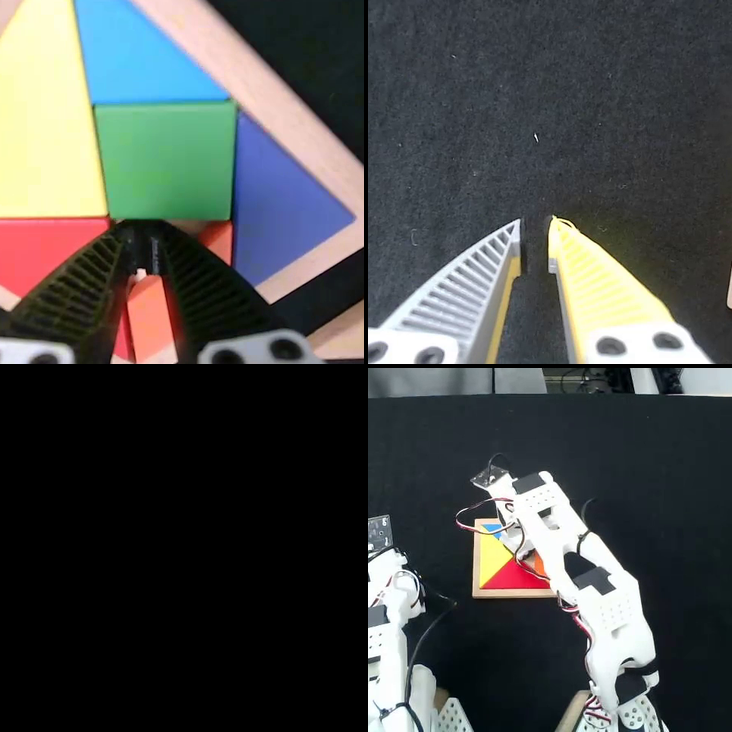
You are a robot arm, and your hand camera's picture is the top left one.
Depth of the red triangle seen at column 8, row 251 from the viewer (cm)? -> 13.2
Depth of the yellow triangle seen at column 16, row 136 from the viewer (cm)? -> 11.1
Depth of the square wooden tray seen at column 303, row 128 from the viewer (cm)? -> 10.8
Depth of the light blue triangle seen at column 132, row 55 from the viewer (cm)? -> 9.9
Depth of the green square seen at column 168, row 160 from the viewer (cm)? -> 11.4
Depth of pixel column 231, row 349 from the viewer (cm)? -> 7.6
